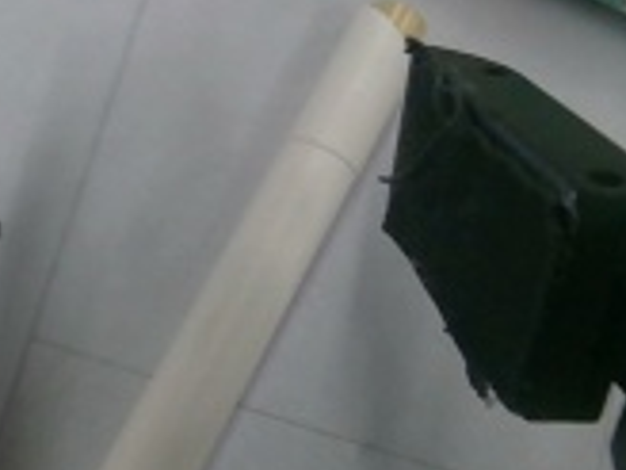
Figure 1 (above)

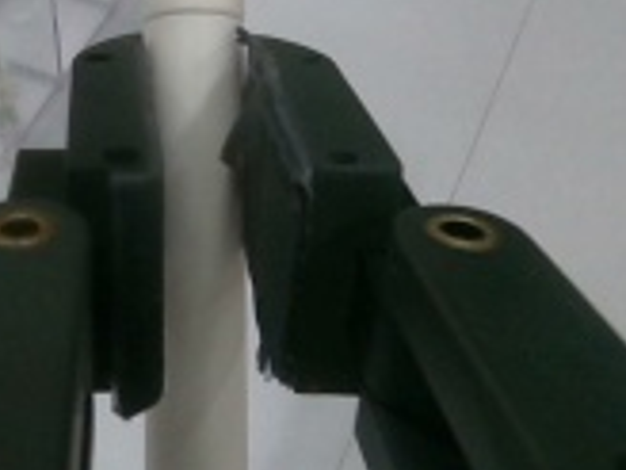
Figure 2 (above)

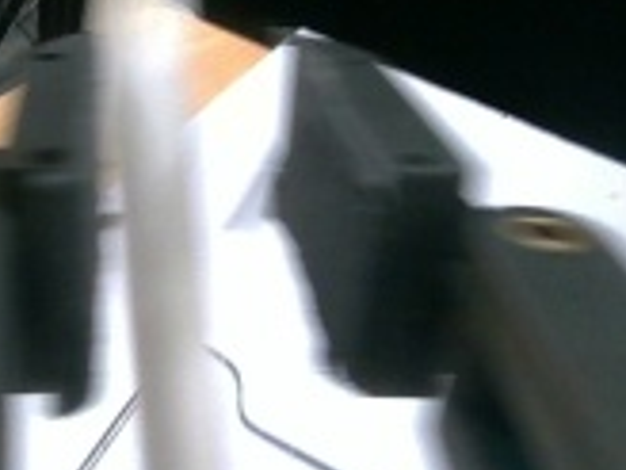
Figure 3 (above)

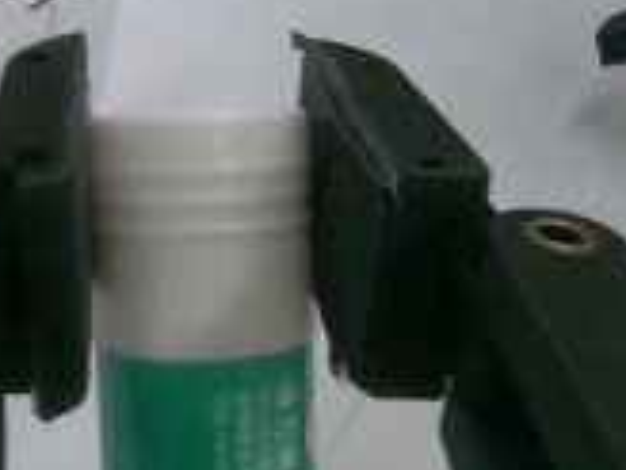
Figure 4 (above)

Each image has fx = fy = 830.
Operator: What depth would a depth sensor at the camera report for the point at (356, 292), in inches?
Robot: 3.7 inches
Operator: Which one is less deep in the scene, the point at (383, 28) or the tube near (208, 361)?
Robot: The tube near (208, 361)
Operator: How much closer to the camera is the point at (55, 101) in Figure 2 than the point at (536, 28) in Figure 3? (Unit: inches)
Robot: 34.3 inches
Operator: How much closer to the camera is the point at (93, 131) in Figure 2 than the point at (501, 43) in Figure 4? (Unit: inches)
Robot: 13.7 inches
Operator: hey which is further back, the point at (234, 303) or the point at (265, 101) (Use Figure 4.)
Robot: The point at (265, 101)
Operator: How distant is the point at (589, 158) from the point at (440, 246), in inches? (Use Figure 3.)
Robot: 15.7 inches
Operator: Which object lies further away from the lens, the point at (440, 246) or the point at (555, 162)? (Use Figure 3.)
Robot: The point at (555, 162)
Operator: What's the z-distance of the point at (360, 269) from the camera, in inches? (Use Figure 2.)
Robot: 3.5 inches
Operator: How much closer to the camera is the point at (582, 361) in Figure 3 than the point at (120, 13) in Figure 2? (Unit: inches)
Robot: 8.9 inches
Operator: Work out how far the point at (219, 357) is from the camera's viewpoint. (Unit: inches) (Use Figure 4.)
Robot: 4.0 inches
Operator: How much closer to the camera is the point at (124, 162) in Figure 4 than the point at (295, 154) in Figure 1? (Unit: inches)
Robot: 1.4 inches
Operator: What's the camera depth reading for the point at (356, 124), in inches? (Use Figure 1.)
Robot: 5.3 inches
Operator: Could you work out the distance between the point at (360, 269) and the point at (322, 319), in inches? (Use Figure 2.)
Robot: 0.3 inches
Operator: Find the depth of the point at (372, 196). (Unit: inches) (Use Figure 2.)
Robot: 3.4 inches
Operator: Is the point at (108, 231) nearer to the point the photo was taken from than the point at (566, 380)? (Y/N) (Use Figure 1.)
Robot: N
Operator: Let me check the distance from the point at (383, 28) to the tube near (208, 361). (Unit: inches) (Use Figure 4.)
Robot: 13.4 inches
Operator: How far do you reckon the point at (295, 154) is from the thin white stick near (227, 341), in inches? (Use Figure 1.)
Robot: 1.2 inches
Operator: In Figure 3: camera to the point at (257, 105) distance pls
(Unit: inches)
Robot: 17.0 inches
